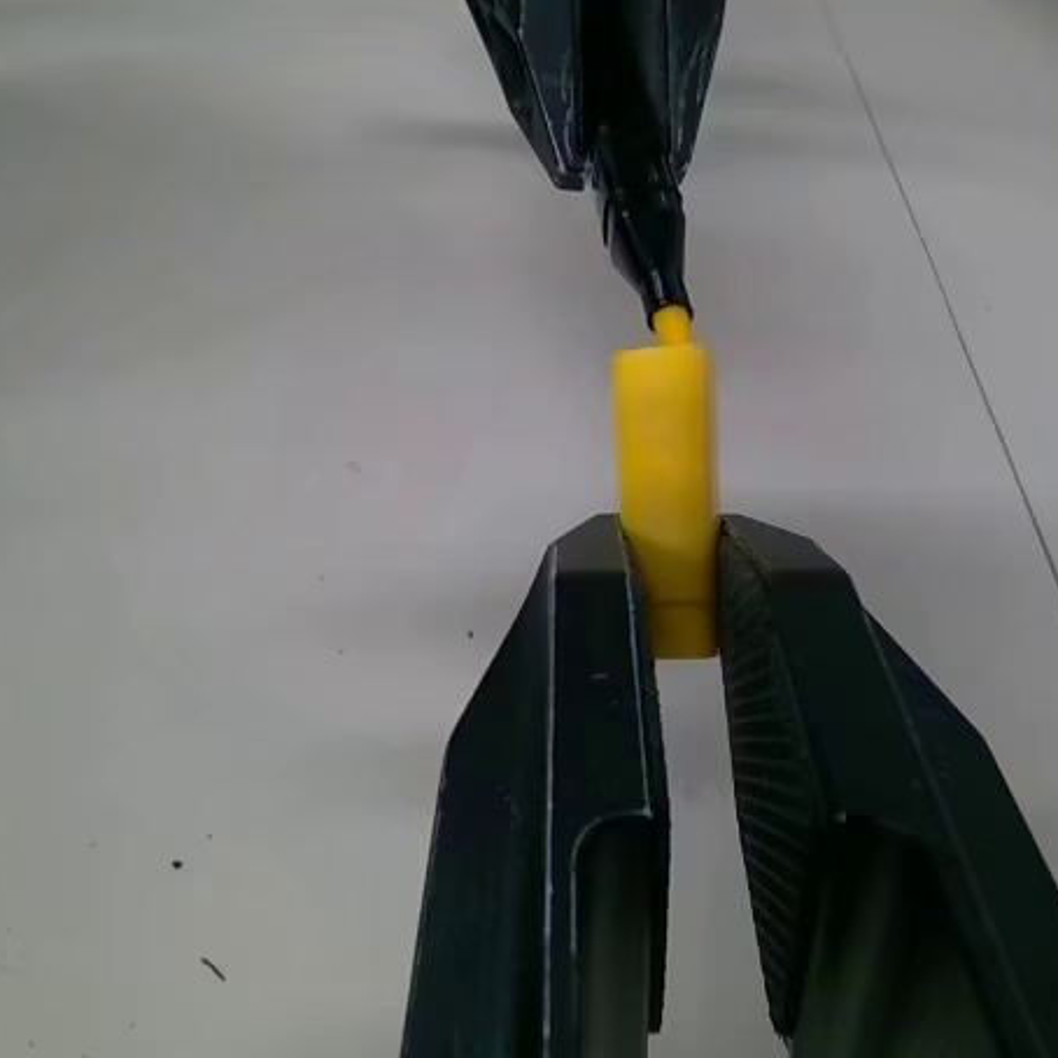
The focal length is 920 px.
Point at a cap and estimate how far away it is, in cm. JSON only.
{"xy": [662, 460], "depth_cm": 9.2}
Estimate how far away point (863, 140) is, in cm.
35.6
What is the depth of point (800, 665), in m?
0.068
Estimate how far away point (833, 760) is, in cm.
6.2
